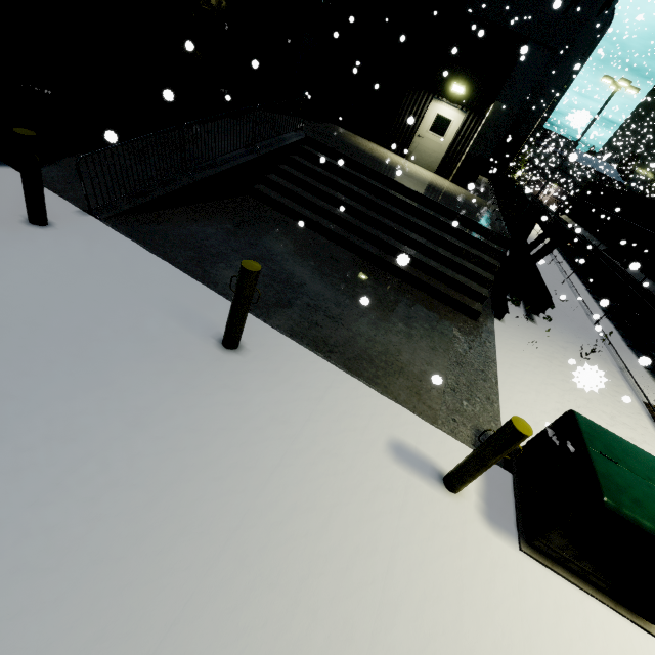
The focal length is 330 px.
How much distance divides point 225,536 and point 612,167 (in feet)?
291

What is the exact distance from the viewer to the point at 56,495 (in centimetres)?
233

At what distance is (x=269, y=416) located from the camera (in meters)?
3.48

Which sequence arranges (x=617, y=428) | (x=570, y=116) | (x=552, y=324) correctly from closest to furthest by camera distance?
(x=617, y=428)
(x=552, y=324)
(x=570, y=116)

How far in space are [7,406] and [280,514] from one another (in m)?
2.39

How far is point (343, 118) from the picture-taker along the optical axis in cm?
1503

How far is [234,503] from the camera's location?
2721mm

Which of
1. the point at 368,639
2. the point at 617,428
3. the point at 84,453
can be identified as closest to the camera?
the point at 368,639

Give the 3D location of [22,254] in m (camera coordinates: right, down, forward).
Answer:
(-3.69, -0.89, 3.96)

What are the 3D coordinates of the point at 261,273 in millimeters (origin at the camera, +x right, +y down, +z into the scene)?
(-1161, -945, 5758)

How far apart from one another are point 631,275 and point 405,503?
47.5 feet

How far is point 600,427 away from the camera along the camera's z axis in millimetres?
3781

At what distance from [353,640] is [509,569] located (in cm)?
178

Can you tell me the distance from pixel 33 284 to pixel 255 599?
3933 mm

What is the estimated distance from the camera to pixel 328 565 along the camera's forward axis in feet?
8.61

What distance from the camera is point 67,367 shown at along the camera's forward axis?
10.1 feet

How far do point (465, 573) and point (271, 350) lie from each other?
3.06 m

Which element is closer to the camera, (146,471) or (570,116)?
(146,471)

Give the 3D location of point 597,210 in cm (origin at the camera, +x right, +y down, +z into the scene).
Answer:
(1576, -685, 1914)

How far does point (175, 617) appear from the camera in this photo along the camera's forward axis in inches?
82.0

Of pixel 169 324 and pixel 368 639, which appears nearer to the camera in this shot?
pixel 368 639

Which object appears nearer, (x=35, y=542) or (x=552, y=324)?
(x=35, y=542)

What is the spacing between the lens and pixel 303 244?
7.38 meters
